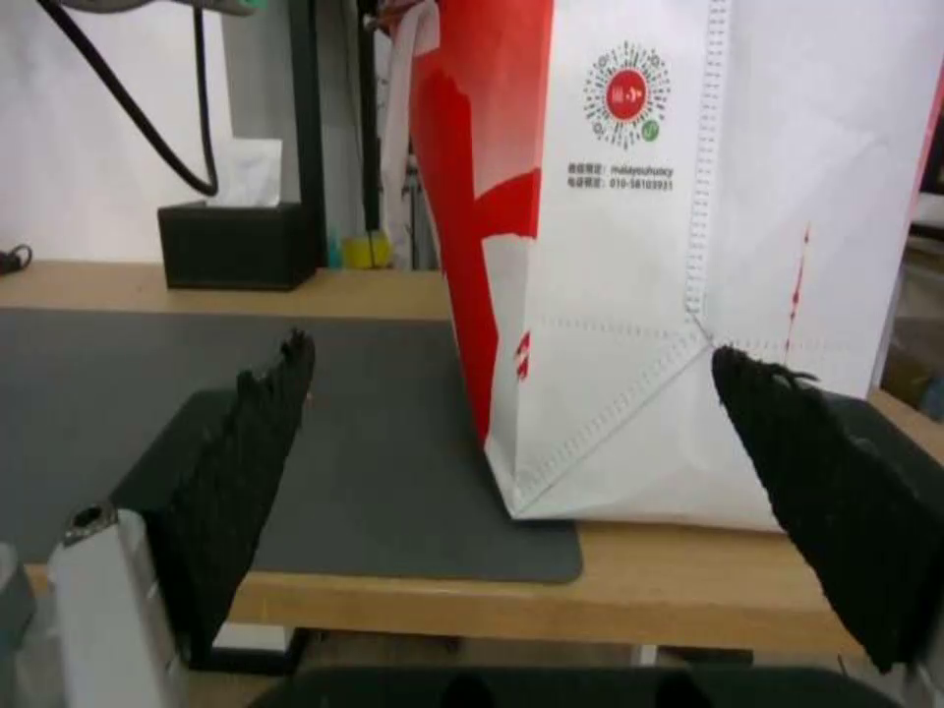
> Give me the width of the small round red logo, please.
2.2 centimetres.
